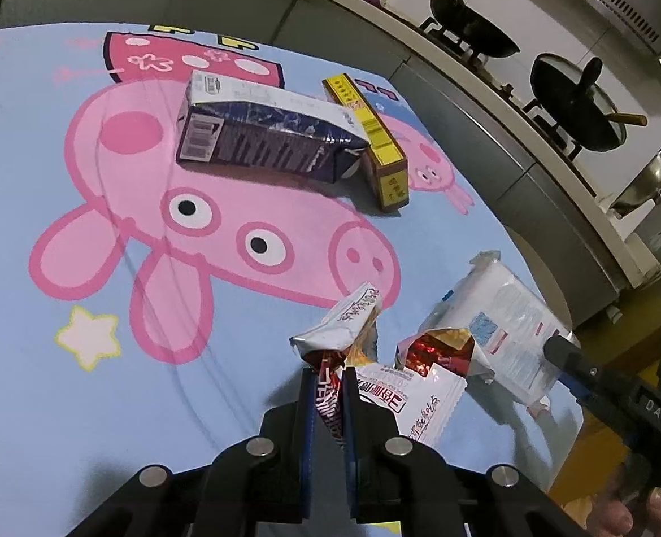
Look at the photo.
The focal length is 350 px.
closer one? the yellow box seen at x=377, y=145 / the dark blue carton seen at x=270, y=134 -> The dark blue carton
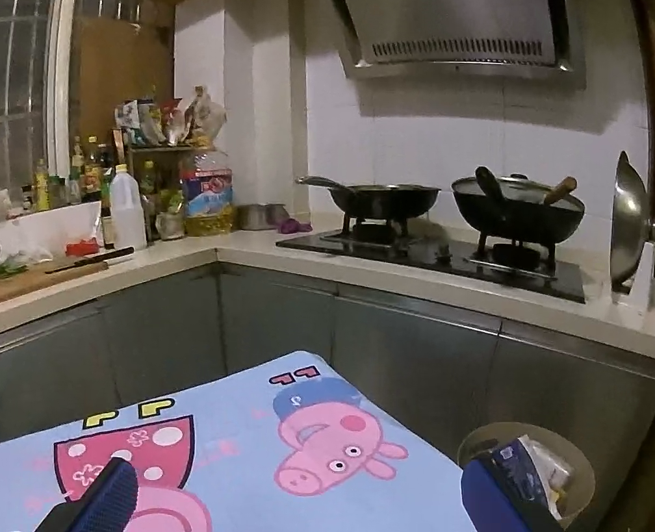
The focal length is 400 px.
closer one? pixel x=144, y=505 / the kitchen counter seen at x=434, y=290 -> Pixel x=144, y=505
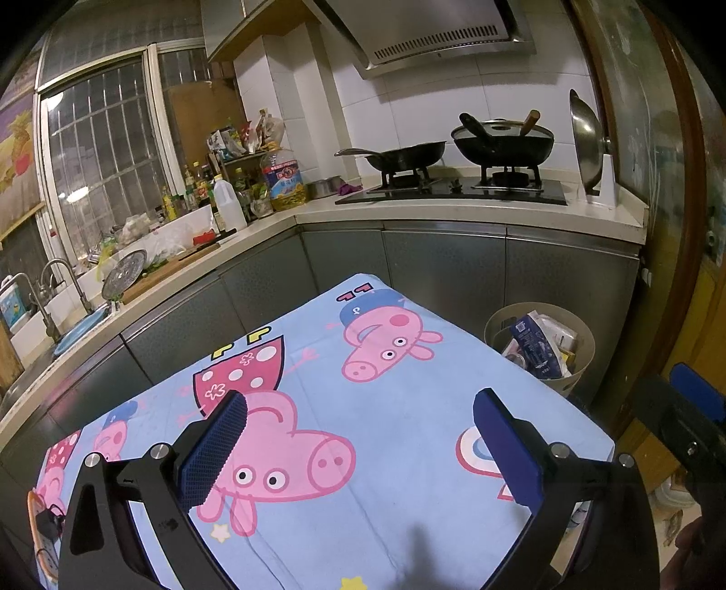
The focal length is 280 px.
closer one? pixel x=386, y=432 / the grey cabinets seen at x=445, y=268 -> Pixel x=386, y=432
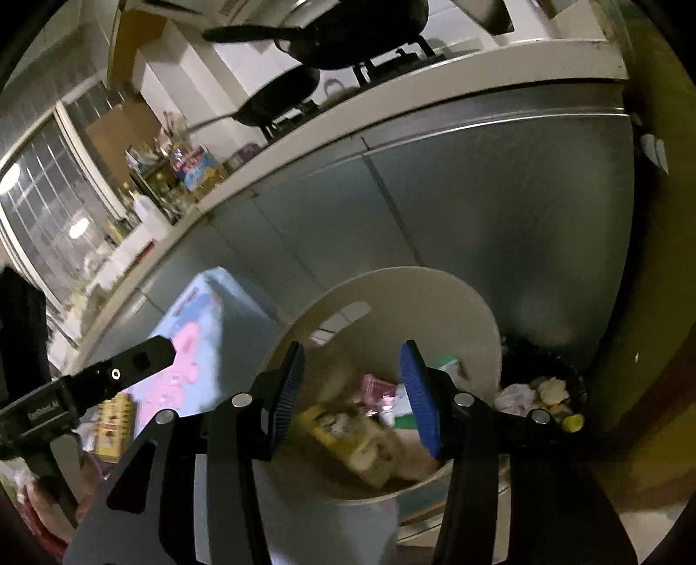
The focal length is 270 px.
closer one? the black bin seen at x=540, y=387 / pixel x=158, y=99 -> The black bin seen at x=540, y=387
